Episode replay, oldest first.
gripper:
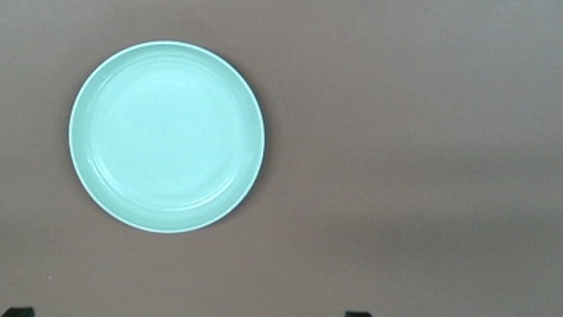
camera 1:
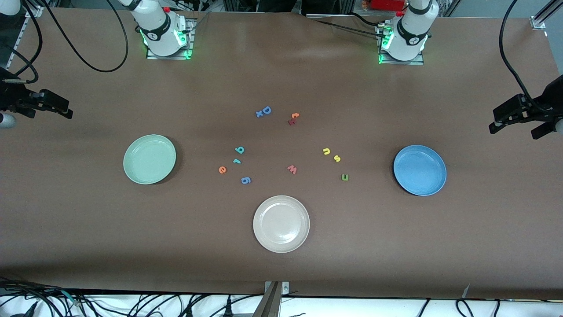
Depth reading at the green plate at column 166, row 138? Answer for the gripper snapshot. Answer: approximately 55.1cm
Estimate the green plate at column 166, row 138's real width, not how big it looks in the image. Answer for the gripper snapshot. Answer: approximately 20.0cm
